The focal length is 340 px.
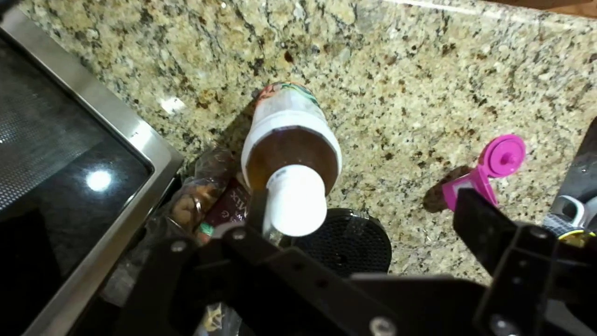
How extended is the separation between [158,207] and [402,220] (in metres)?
0.283

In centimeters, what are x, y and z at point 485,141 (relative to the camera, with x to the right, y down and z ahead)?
(21.1, -3.1, 39.0)

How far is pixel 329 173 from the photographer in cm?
20.6

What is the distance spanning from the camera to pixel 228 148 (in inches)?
14.55

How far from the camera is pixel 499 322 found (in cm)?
7.0

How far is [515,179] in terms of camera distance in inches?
16.25

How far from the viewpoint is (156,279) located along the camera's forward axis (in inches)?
3.65

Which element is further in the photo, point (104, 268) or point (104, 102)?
point (104, 102)

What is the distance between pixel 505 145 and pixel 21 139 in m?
0.440

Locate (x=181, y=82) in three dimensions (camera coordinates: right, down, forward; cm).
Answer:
(-11.9, -8.6, 34.0)

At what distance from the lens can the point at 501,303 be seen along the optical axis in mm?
76

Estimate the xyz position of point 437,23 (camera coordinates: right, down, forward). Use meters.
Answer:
(0.134, -0.142, 0.335)

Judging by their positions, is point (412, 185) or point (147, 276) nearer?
point (147, 276)

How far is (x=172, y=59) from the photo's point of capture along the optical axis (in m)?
0.331

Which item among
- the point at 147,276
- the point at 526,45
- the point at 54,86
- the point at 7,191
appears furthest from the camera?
the point at 526,45

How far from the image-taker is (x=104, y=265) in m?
0.188

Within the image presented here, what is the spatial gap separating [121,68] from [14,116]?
13.3cm

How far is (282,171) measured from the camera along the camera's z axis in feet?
0.608

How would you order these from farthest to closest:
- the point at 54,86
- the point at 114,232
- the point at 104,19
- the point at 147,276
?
the point at 104,19, the point at 54,86, the point at 114,232, the point at 147,276

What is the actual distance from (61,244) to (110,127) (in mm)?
122

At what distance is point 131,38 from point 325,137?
23.0 cm

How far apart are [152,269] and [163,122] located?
0.287 m

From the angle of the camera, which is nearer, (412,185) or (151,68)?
(151,68)
